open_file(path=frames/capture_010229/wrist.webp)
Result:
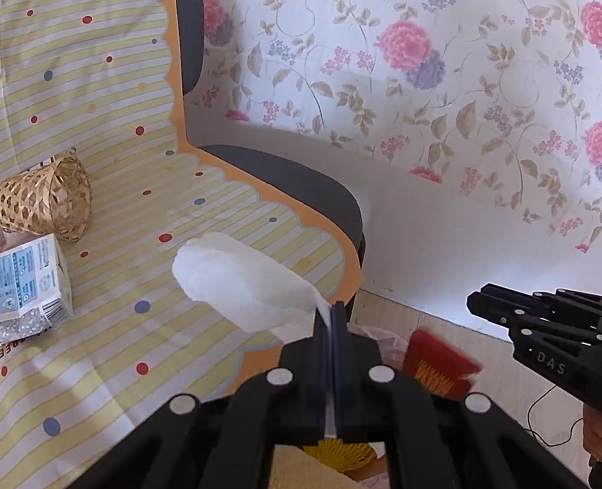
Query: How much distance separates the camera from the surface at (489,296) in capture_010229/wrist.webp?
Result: 19.1 centimeters
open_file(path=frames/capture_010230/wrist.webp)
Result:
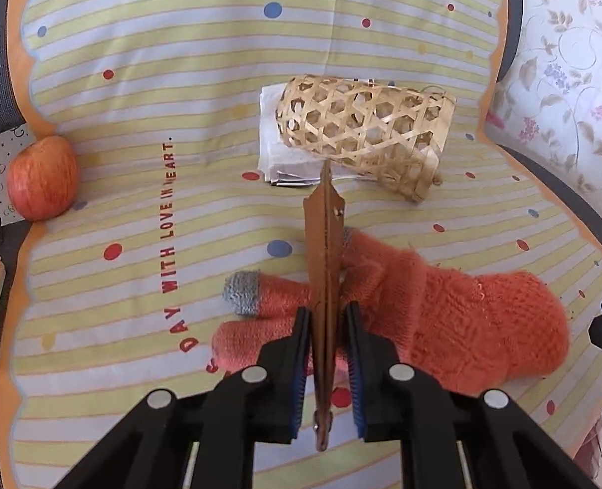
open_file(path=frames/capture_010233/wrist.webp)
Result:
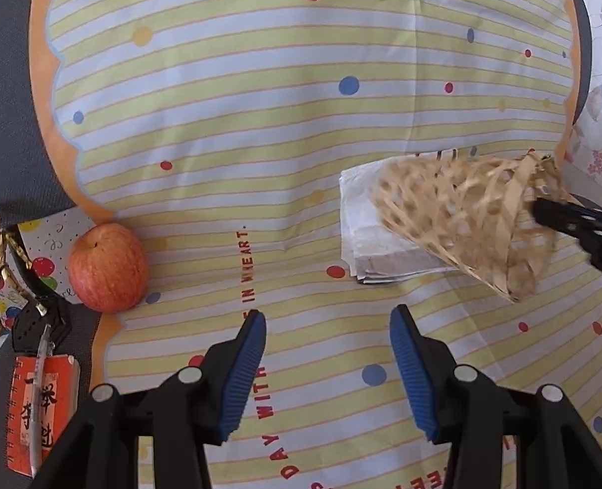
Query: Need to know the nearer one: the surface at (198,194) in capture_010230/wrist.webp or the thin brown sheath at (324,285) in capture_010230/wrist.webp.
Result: The thin brown sheath at (324,285) in capture_010230/wrist.webp
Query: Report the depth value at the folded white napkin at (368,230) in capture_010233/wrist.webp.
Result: 26.2 centimeters
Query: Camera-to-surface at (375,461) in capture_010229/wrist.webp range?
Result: 41.2 centimeters
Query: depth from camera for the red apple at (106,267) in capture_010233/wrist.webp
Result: 20.2 centimeters
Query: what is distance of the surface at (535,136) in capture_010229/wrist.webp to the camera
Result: 47.9 centimeters
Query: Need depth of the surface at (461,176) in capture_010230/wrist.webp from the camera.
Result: 30.4 centimeters
